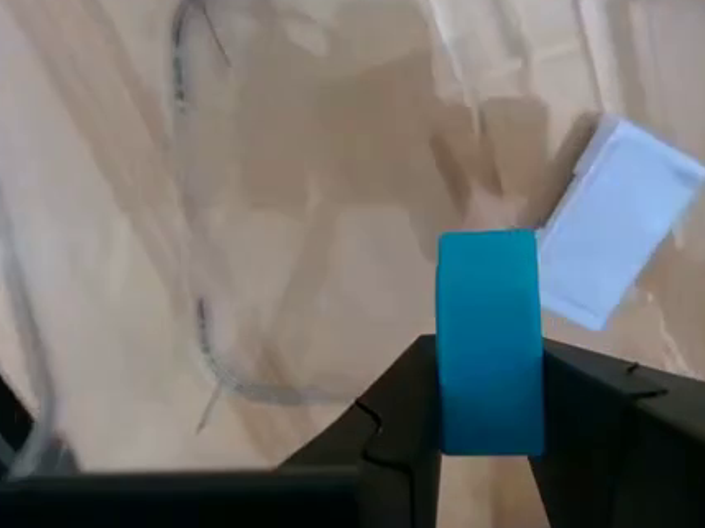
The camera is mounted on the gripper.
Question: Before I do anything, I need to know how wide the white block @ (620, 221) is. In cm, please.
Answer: 3 cm

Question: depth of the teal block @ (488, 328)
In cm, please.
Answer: 9 cm

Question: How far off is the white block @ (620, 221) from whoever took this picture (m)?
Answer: 0.17 m

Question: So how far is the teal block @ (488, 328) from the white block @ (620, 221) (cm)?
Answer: 10 cm

